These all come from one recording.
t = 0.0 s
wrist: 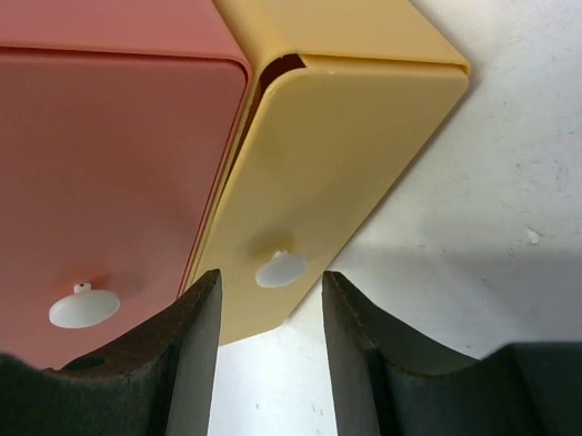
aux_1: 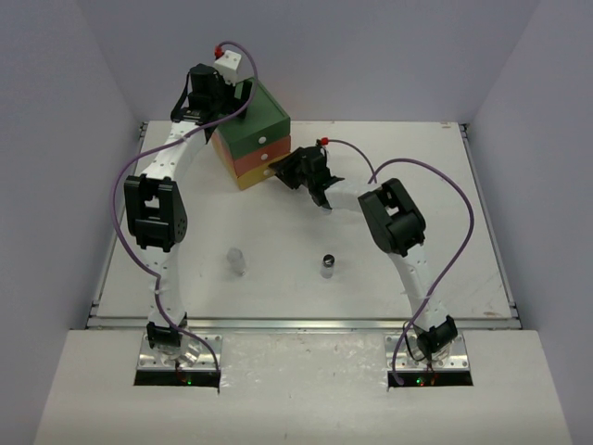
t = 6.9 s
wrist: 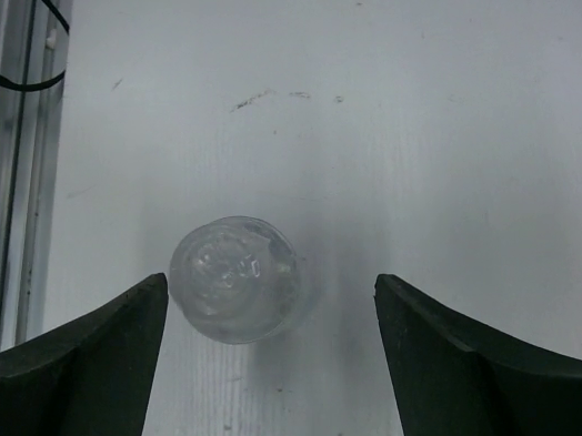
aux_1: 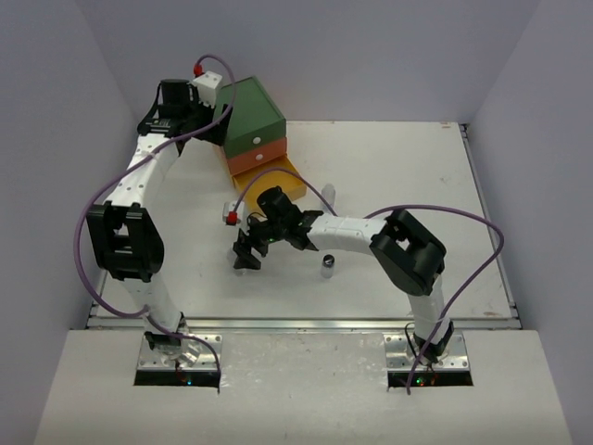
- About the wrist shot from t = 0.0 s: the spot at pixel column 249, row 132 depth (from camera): 4 in.
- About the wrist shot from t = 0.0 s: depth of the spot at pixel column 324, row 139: 5 in.
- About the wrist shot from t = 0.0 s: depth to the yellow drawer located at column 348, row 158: 5 in.
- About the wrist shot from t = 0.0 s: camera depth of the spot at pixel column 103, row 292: 6 in.
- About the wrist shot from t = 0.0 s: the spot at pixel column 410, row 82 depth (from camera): 5 in.
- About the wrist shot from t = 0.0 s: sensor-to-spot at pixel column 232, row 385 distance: 14 in.
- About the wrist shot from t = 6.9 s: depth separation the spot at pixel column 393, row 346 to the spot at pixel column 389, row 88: 4 in.
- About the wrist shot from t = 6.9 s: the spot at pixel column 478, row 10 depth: 10 in.
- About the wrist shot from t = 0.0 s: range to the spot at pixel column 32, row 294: 5 in.
